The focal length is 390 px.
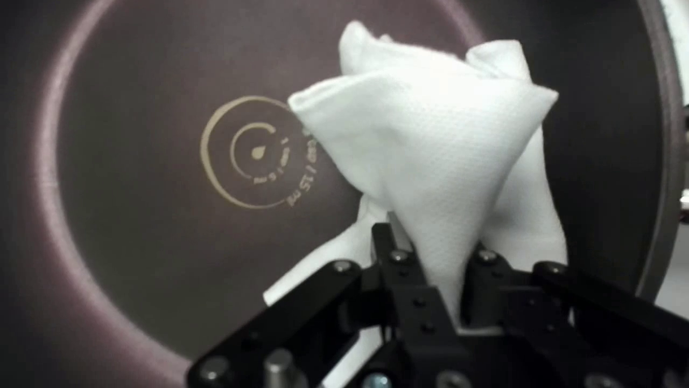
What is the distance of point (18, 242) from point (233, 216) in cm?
10.2

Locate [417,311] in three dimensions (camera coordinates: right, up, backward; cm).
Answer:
(1.8, -2.8, -9.6)

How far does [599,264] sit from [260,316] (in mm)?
134

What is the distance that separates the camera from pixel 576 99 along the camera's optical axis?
0.173m

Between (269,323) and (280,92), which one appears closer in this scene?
(269,323)

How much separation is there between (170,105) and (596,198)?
0.667ft

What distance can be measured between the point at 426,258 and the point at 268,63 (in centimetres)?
12.7

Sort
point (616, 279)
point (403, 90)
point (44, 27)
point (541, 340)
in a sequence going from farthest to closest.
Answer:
1. point (44, 27)
2. point (616, 279)
3. point (403, 90)
4. point (541, 340)

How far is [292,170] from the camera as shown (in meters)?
0.198

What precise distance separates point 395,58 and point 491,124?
46 mm

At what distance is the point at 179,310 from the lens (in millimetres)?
204

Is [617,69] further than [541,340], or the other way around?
[617,69]

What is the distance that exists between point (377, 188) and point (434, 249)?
35mm

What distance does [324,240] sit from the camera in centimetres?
19.6

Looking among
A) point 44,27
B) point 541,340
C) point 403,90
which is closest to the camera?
point 541,340

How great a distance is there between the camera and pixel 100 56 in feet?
0.672

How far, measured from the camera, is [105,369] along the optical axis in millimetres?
191

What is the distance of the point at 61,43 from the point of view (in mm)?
199

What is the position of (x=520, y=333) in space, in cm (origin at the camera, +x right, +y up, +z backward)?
(4.0, -3.1, -9.0)

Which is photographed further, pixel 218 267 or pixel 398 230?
pixel 218 267

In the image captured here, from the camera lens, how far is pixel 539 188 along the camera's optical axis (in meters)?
0.156

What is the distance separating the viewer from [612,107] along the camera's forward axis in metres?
0.161

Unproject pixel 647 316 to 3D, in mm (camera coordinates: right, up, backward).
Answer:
(78, -31, -102)
